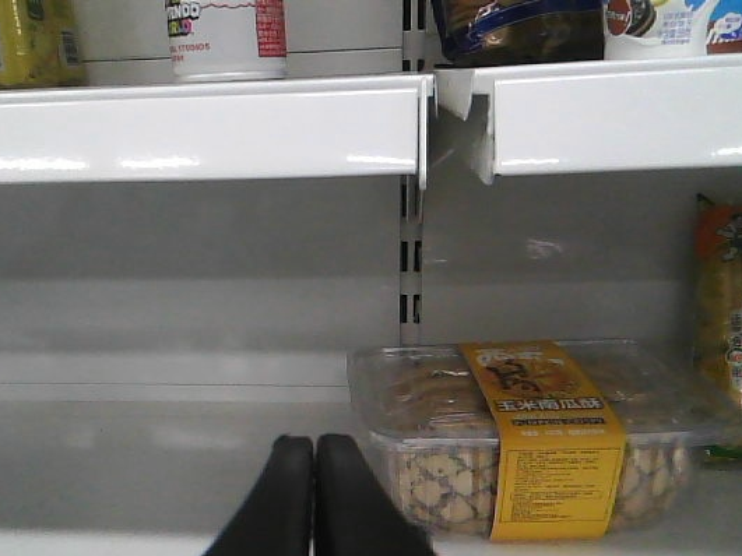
If the goal is to move the gripper toward the yellow label near (562, 439), is the correct sideways direction left or right?
=> right
For a robot that picked up the yellow label near (562, 439), which way would it carry it to reach the red label near (274, 28), left or right in the frame?
=> left
The yellow label near (562, 439) is the goal: which vertical direction on screen gets the red label near (274, 28) there?
=> down
